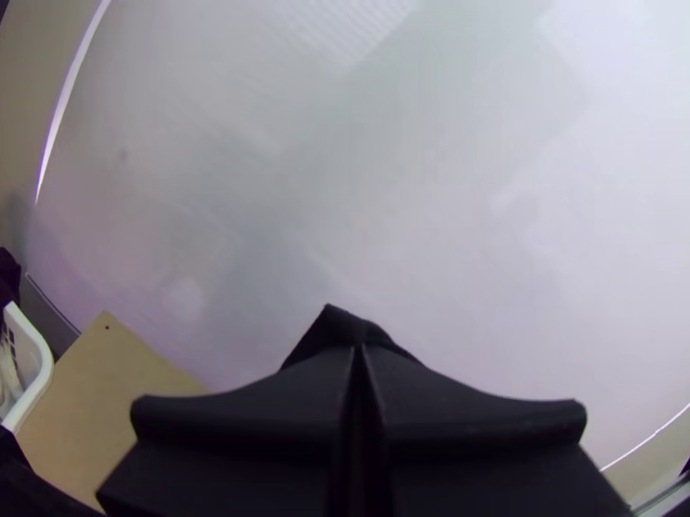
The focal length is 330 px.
Operator: So is the spot at pixel (441, 190) further from the camera than 800 mm, would you say?
A. No
B. Yes
Robot: A
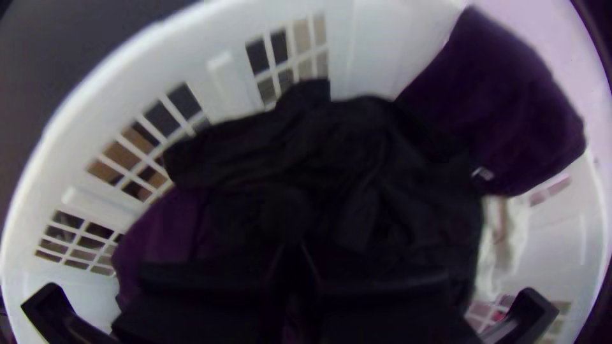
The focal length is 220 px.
Operator: So is the spot at pixel (305, 17) further from the camera than 80 mm, would you say?
A. Yes
B. No
Robot: A
